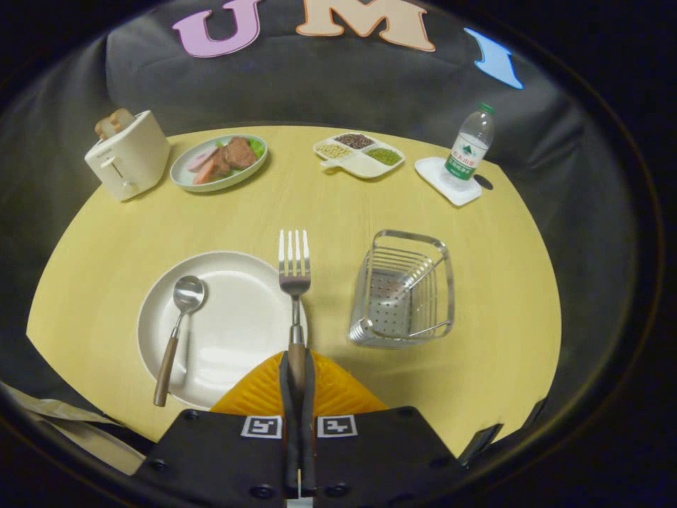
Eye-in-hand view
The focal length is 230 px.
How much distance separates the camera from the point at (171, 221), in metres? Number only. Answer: 0.331
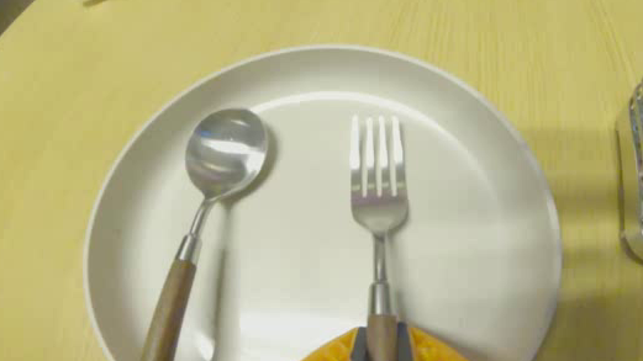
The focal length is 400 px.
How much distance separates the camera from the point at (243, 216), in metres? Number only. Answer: 0.204
